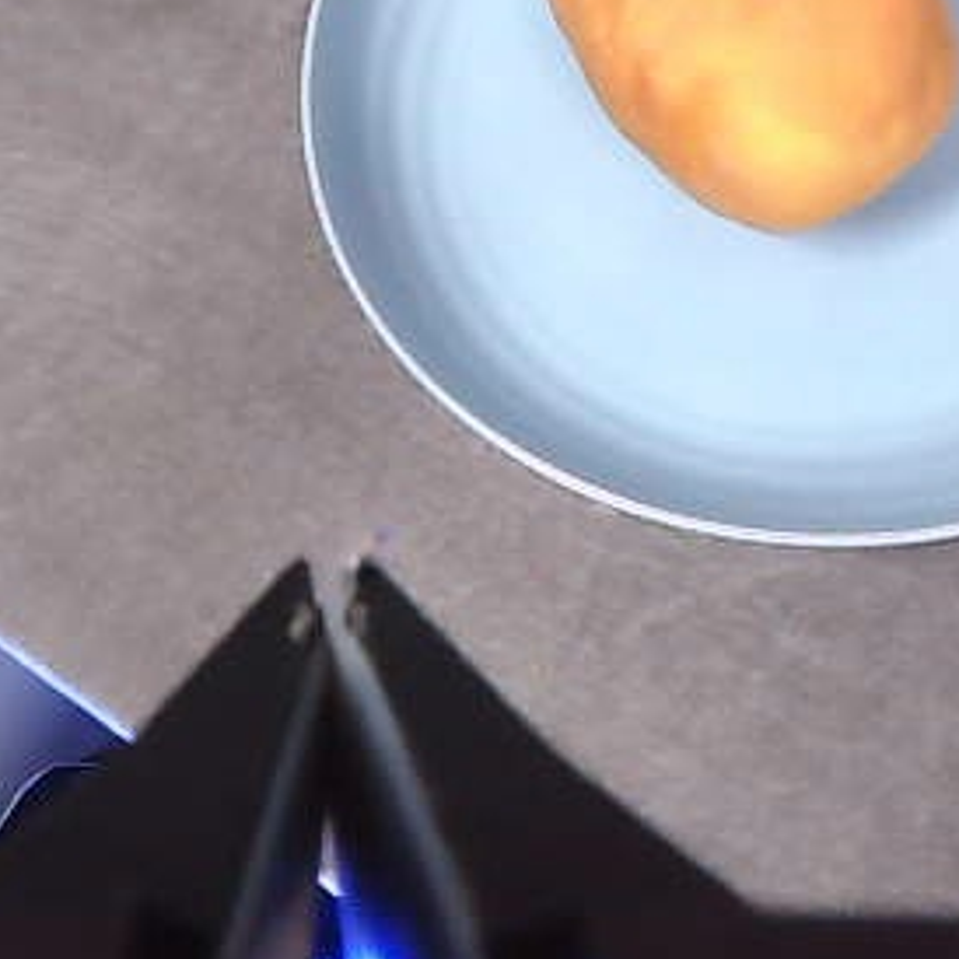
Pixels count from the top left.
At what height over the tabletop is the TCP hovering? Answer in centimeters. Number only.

17.0

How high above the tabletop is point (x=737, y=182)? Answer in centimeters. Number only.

4.4

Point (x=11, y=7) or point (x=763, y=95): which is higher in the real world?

point (x=763, y=95)

